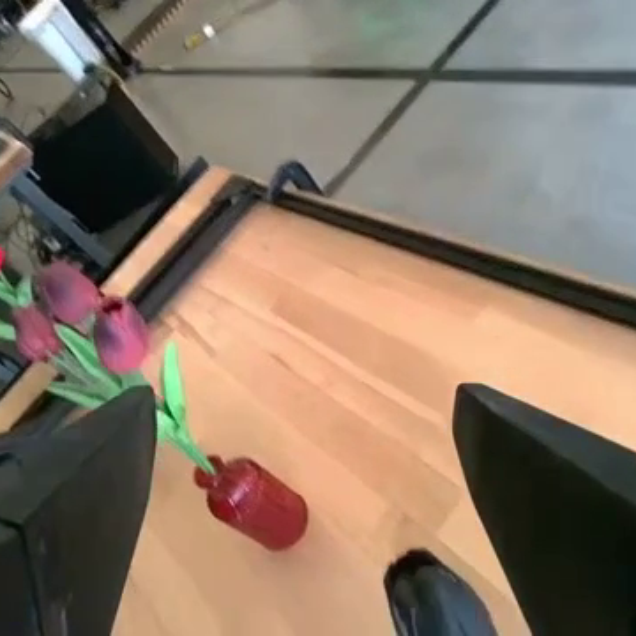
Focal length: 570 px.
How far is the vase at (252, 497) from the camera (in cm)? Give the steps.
True span: about 5.4 cm
Edge pixels: (232, 525), (269, 474)
Apparent span = sqrt((269 - 232)^2 + (525 - 474)^2) = 63 px
Distance from the camera = focal length * true span / apparent span = 570 * 5.4 / 63 = 48.9 cm
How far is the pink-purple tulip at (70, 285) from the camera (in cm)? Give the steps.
True span: about 3.3 cm
Edge pixels: (49, 307), (83, 274)
Apparent span = sqrt((83 - 49)^2 + (307 - 274)^2) = 47 px
Distance from the camera = focal length * true span / apparent span = 570 * 3.3 / 47 = 40.0 cm
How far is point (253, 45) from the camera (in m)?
3.46
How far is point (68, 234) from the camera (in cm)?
227.0
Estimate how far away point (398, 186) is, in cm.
199.5
